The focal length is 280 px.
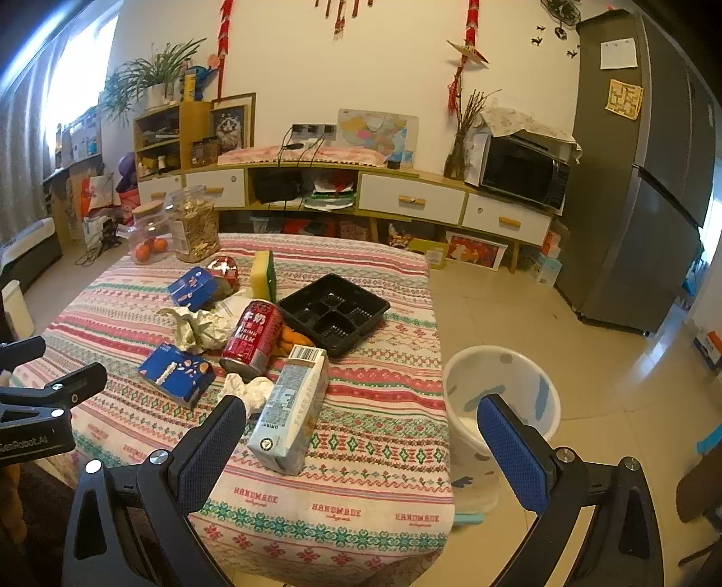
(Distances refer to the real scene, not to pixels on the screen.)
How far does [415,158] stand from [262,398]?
4.586 ft

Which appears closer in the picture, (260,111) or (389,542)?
(389,542)

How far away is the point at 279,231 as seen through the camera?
1198 millimetres

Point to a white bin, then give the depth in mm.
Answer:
[519, 380], 390 mm

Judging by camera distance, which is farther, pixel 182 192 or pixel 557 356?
pixel 557 356

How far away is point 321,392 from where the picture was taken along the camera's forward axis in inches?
10.43

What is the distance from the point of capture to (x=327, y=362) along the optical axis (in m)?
0.276

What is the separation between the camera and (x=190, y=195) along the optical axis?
1.427ft

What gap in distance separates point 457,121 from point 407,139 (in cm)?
28.7

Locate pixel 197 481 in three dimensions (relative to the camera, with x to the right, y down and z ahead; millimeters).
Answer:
(-49, 49, 62)

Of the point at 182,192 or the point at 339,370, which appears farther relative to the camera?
the point at 182,192

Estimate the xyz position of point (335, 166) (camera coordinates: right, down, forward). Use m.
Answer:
(-0.116, -0.656, 1.078)

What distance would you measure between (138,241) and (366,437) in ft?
2.065

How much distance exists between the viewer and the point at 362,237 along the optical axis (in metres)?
1.333

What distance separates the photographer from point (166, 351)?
278 millimetres

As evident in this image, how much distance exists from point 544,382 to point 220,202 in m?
1.452

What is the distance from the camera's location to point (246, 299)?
357mm

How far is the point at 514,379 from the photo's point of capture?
39.8 cm
